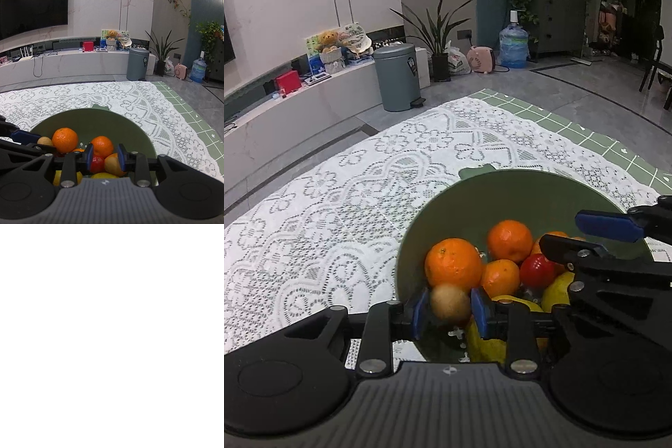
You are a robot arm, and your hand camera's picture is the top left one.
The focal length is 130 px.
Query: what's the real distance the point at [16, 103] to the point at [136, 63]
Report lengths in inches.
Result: Around 54.0 inches.
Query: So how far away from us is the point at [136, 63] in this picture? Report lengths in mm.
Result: Around 1455 millimetres.
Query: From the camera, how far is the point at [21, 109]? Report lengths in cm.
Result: Around 35.0 centimetres.
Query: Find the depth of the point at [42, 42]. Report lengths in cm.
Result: Around 145.1 centimetres.
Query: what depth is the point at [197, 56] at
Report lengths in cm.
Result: Around 197.0 centimetres.
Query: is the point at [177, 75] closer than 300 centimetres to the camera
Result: Yes.
